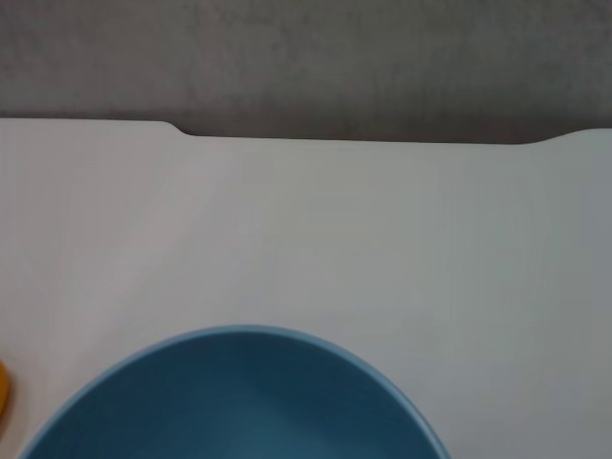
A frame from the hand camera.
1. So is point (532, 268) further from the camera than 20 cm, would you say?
yes
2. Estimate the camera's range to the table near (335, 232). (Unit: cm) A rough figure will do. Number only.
45
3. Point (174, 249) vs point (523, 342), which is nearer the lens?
point (523, 342)
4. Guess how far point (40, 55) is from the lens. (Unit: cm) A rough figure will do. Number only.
65
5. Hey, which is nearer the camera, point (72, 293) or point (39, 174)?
point (72, 293)
